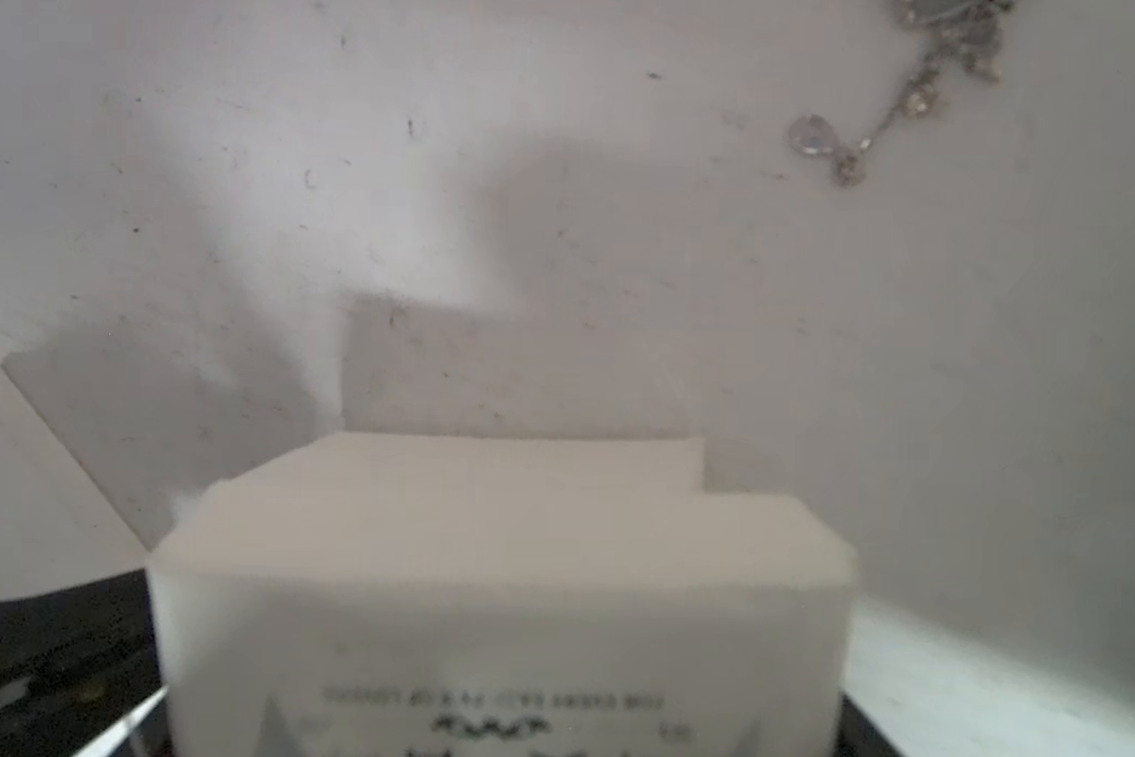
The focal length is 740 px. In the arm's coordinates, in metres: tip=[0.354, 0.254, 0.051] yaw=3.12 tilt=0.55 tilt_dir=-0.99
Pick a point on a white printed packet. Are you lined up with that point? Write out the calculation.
White printed packet: at (498, 605)
Spot straight below the gripper: (509, 697)
Offset right in the picture ≈ 0.007 m
Offset up in the picture ≈ 0.021 m
Picture right, in the arm's axes = (cos(yaw), sin(yaw)) = (cos(3.12), sin(3.12)) = (-1.000, 0.022)
Picture up, in the arm's axes = (-sin(yaw), cos(yaw)) = (-0.022, -1.000)
Move = offset right * picture right + offset up * picture up = 0.007 * (-1.000, 0.022) + 0.021 * (-0.022, -1.000) = (-0.007, -0.021) m
Target = tip + move = (0.354, 0.254) + (-0.007, -0.021) = (0.347, 0.233) m
Distance to move = sqrt((-0.007)^2 + (-0.021)^2) = 0.022 m
Lined up (within 0.02 m)? 0.022 >= 0.02, so no
